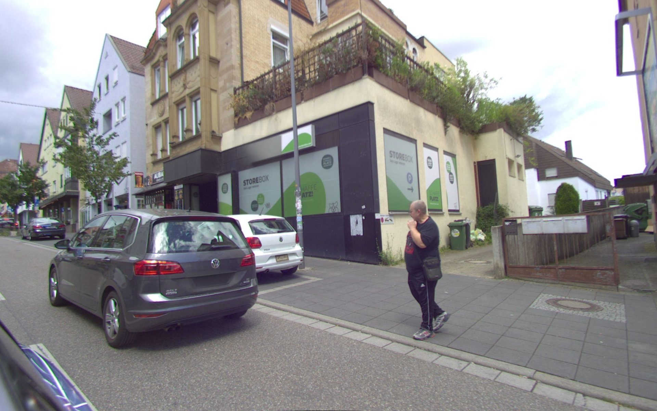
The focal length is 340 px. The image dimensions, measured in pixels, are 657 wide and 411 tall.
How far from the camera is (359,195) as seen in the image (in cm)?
1012

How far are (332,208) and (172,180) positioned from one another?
361 inches

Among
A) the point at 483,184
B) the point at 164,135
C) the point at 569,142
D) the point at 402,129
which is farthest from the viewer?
the point at 569,142

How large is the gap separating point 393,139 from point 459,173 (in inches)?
234

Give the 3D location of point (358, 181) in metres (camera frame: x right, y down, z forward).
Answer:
(1.04, -0.67, 10.09)

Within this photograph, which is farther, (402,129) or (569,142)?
(569,142)

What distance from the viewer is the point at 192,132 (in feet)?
52.1

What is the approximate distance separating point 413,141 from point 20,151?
6715 cm

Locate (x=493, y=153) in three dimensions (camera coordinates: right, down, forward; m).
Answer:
(8.39, -2.44, 16.87)

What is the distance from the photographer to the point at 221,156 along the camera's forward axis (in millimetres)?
15033

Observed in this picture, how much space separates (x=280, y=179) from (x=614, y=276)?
945cm

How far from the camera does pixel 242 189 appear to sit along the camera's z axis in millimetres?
13987

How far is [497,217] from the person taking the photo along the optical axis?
1610 centimetres

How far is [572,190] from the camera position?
32.3 metres

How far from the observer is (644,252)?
37.9ft

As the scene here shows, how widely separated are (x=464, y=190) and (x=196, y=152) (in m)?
12.1

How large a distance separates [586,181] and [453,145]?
89.1 ft

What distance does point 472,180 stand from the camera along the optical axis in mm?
16668

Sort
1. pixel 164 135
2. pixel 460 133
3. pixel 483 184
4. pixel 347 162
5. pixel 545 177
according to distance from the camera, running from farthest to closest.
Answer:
pixel 545 177, pixel 164 135, pixel 483 184, pixel 460 133, pixel 347 162

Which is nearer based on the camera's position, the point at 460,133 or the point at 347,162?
the point at 347,162

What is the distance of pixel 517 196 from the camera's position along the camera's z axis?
17714 millimetres

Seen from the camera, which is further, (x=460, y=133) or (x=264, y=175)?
(x=460, y=133)

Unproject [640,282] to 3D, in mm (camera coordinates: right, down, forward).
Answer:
(6637, 1589, 7149)
